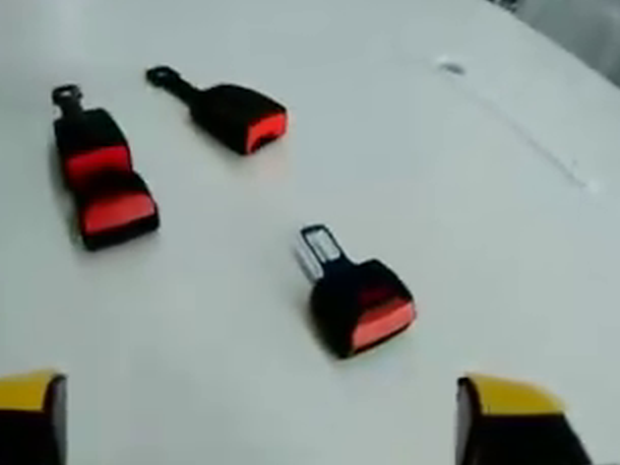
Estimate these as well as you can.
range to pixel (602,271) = 34.0 centimeters
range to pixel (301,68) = 45.5 centimeters
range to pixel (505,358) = 25.9 centimeters
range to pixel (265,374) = 21.9 centimeters
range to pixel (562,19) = 89.6 centimeters
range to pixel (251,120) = 32.0 centimeters
